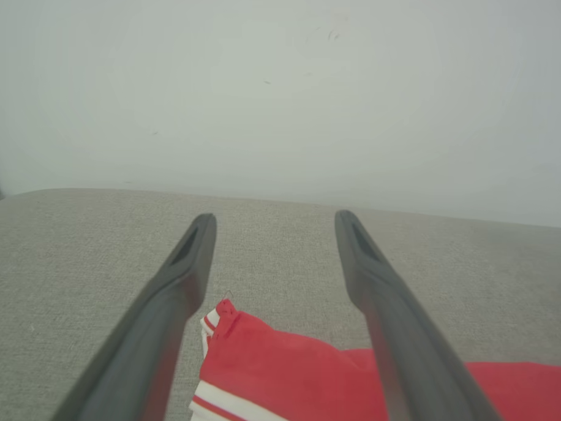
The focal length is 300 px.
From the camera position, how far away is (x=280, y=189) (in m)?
0.658

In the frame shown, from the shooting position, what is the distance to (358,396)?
19.6 centimetres

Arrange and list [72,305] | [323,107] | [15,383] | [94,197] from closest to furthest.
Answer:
[15,383], [72,305], [94,197], [323,107]

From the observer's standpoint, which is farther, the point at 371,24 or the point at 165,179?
the point at 165,179

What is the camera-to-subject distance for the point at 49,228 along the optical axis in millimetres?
364

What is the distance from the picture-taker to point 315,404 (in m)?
0.189

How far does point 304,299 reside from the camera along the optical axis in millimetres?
296

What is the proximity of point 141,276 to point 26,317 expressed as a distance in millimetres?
93

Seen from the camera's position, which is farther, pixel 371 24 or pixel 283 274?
pixel 371 24

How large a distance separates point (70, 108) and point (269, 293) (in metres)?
0.553

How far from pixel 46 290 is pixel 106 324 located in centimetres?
7.8

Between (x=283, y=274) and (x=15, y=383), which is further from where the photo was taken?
(x=283, y=274)

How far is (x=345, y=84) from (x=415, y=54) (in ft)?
0.447

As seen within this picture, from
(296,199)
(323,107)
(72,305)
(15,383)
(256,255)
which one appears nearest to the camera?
(15,383)

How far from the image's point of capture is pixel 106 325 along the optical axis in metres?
0.252

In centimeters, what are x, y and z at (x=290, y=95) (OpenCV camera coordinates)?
(1.9, -21.9, 56.1)

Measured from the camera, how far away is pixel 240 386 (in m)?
0.193

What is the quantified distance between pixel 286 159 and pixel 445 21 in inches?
14.96

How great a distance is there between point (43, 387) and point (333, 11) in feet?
1.968

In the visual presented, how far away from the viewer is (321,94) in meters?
0.561

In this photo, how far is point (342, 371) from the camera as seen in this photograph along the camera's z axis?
206 millimetres

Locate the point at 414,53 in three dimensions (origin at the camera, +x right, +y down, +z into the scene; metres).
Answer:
(0.246, -0.287, 0.527)

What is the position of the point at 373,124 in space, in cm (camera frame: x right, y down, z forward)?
(18.5, -17.2, 59.0)
